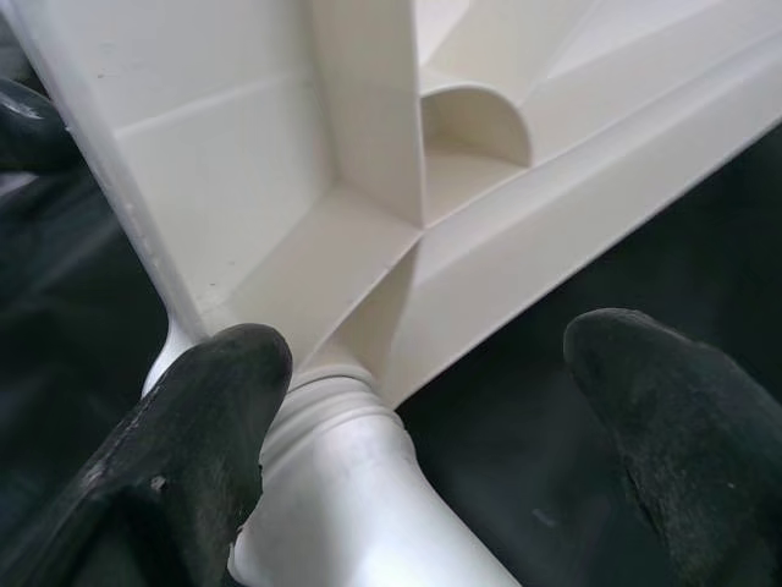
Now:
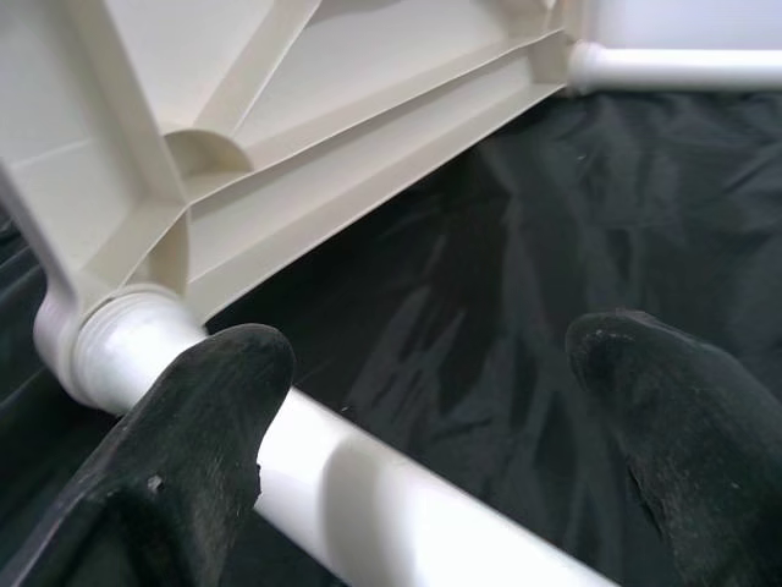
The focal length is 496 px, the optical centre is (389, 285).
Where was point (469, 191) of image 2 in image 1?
[773, 191]
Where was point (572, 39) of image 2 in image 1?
out of view
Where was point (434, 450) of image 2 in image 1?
out of view
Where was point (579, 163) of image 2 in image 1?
out of view
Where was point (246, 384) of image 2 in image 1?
on the gripper
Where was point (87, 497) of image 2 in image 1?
on the gripper
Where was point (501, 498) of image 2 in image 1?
out of view
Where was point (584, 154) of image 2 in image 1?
out of view
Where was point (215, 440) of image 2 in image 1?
on the gripper
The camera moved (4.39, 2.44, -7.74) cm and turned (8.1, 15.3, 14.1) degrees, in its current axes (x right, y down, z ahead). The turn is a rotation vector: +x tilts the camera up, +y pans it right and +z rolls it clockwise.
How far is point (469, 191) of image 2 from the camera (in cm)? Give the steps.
In image 1: (773, 191)
Lens distortion: small
Without the rotation = (773, 191) rotated by (-8.1, -15.3, -14.1) degrees = (569, 209)
Parallax in x = 569 - 469 = 100 px
Pixels from centre = 569 - 389 = 180 px
Depth = (focal length · move right - pixels from centre · move ahead) / parallax = (496 · 4.39 - 180 · (-7.74)) / 100 = (2177.44 - (-1393.2)) / 100 = 3570.64 / 100 = 35.7 cm
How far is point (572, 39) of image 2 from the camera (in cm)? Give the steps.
In image 1: out of view, so can't triangulate
Estimated depth ≈ 44.1 cm
